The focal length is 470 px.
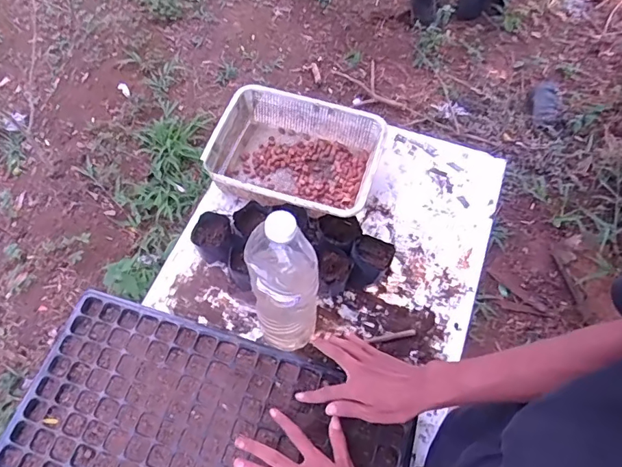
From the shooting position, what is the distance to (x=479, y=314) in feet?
4.844

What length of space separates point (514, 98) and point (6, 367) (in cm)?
201.5

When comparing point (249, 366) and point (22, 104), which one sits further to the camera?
point (22, 104)

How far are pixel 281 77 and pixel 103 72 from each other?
781 mm

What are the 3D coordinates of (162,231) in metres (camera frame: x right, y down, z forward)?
(-0.532, -0.007, 1.627)

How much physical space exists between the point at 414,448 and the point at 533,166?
1.322 m

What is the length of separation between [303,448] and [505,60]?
194.2cm

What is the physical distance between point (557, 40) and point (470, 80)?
1.725 feet

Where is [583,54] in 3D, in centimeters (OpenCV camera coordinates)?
(117.9, -77.5, 211.0)

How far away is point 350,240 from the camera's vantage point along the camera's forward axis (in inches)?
30.84

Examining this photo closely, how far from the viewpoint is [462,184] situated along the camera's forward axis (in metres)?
0.889

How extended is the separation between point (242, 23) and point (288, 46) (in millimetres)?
274

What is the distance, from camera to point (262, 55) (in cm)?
217.2

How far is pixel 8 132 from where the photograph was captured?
1934mm

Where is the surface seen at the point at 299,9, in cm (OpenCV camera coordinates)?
(-6.2, -109.8, 229.3)

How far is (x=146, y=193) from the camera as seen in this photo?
1.697 metres

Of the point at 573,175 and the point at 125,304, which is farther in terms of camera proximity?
the point at 573,175

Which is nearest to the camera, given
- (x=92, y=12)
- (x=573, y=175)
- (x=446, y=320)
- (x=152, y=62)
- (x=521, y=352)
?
(x=521, y=352)

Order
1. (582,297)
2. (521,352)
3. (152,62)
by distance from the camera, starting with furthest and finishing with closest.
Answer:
1. (152,62)
2. (582,297)
3. (521,352)

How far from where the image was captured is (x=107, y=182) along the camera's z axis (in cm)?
167.1

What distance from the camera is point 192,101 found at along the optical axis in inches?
77.47

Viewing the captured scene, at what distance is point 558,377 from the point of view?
0.469 metres
